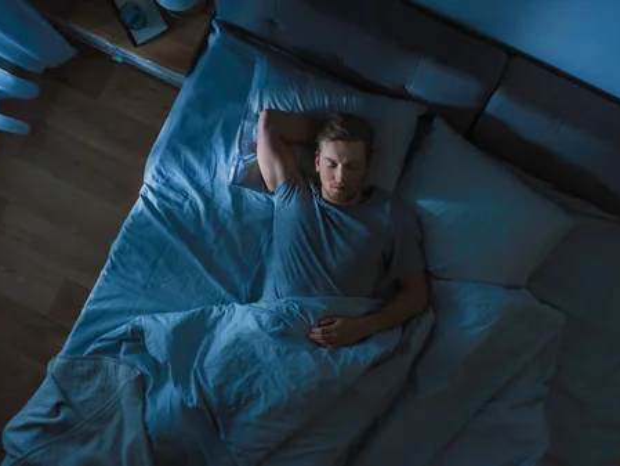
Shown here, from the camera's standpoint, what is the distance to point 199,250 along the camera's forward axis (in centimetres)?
159

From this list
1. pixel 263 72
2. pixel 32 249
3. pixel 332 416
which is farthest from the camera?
pixel 32 249

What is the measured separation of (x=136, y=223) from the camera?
1.62 meters

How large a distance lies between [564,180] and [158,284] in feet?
4.08

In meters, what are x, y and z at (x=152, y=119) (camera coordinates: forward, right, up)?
(2.03, -0.58, 0.42)

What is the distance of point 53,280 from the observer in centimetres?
196

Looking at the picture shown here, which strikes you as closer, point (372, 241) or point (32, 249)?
point (372, 241)

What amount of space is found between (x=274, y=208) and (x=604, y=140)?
3.09 feet

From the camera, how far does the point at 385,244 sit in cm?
154

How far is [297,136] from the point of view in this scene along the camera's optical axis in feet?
5.23

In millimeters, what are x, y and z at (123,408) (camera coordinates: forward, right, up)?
(1342, -453, -427)

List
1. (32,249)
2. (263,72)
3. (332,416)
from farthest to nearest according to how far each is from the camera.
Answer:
(32,249) → (263,72) → (332,416)

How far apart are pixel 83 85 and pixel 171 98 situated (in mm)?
335

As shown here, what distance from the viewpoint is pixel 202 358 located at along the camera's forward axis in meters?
1.38

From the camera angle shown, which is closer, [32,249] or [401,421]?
[401,421]

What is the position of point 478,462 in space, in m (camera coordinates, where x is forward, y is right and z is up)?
(1.39, 0.44, -0.60)

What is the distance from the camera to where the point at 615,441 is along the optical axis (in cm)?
150

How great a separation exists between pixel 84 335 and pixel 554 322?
1291mm

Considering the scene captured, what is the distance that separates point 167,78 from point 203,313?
91 centimetres

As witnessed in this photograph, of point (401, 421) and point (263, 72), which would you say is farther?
point (263, 72)

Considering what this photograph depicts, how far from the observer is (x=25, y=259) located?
1.97 m

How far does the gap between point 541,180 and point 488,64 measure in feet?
1.38

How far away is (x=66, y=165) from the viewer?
2.02m
